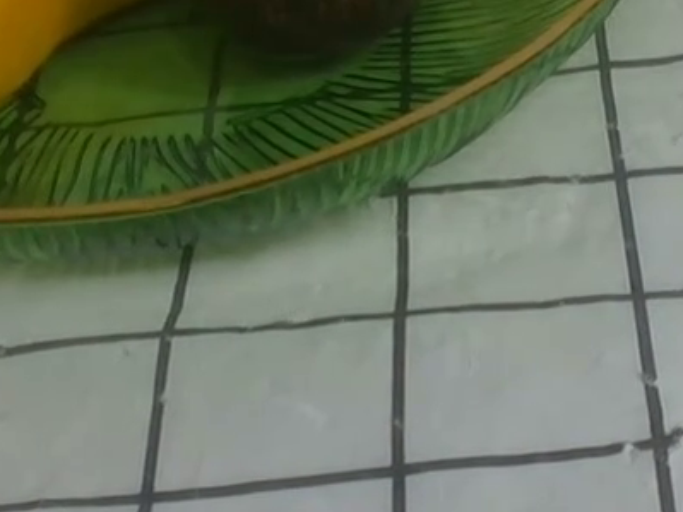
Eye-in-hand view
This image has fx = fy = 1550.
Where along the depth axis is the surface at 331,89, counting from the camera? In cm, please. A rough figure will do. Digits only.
38
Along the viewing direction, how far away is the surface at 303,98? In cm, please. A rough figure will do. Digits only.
38
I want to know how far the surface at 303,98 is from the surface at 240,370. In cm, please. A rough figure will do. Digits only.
9
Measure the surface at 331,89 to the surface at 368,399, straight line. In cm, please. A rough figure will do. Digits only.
10
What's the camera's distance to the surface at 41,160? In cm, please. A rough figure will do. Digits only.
38
